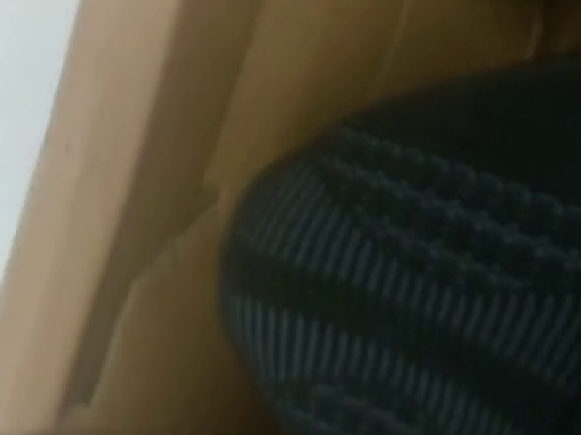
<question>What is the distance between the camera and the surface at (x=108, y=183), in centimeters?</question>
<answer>around 22.8 centimeters</answer>
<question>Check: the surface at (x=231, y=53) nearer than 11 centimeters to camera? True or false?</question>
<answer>false</answer>
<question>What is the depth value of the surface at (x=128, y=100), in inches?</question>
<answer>around 8.9 inches</answer>
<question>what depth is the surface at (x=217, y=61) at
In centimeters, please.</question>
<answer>around 22.8 centimeters</answer>
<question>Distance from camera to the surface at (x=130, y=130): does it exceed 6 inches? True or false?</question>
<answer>true</answer>
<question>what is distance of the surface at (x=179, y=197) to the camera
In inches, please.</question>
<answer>around 9.3 inches</answer>
